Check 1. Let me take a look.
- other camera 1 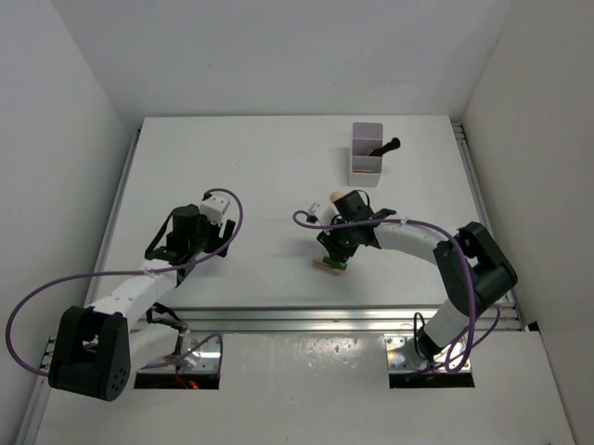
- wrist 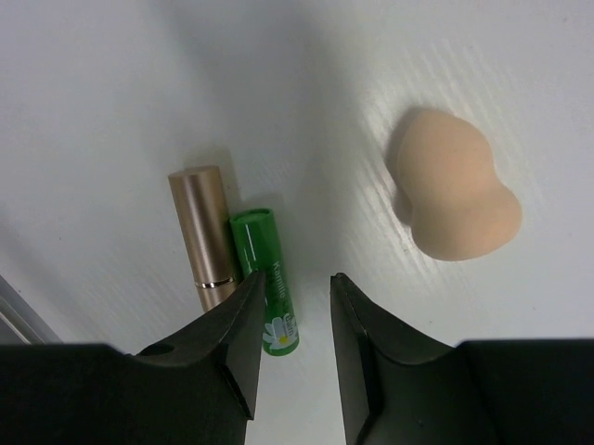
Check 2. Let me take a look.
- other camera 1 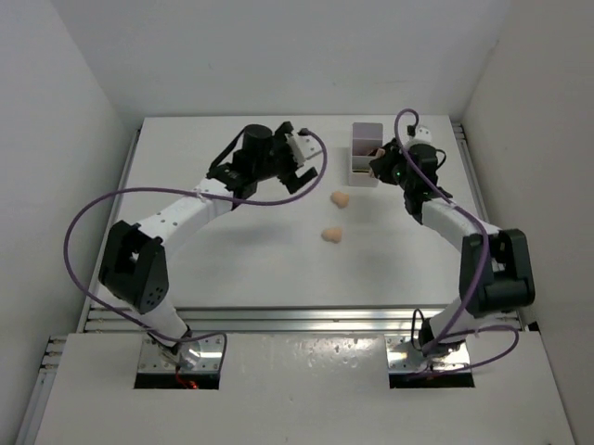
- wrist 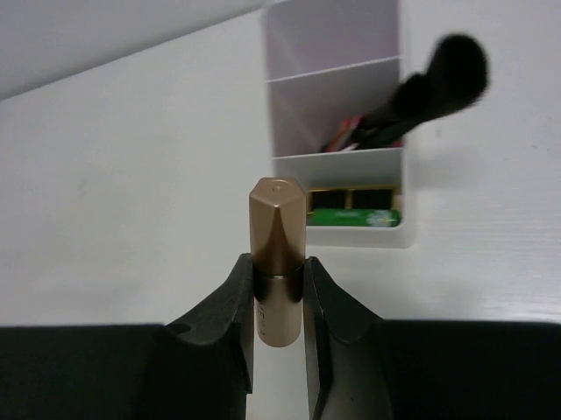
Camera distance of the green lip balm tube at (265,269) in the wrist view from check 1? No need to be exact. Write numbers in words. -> Fifteen centimetres
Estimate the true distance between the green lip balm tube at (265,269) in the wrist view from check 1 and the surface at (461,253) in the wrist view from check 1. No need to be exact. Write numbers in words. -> Eight centimetres
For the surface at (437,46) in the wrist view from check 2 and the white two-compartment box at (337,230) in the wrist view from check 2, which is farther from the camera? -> The white two-compartment box at (337,230) in the wrist view from check 2
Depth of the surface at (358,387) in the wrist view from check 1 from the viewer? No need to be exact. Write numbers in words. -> Eight centimetres
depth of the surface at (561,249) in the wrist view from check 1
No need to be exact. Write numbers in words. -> Sixteen centimetres
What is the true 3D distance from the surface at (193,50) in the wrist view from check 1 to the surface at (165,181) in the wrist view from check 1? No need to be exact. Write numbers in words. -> Six centimetres
